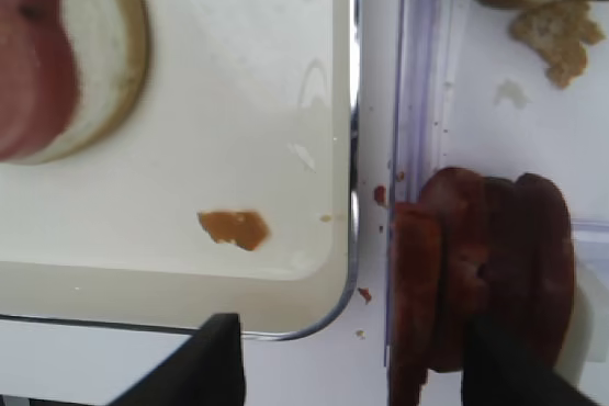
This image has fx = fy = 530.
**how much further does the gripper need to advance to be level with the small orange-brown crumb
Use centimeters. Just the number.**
8.4

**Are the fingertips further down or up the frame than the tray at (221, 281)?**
down

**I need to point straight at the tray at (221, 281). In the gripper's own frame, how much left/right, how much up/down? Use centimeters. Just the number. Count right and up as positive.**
[-5.0, -2.7]

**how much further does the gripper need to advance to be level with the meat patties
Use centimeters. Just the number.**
1.9

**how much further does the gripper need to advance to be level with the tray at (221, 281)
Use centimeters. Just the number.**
8.2

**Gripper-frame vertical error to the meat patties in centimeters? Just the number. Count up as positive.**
0.8

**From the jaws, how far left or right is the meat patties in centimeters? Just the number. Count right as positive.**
3.2

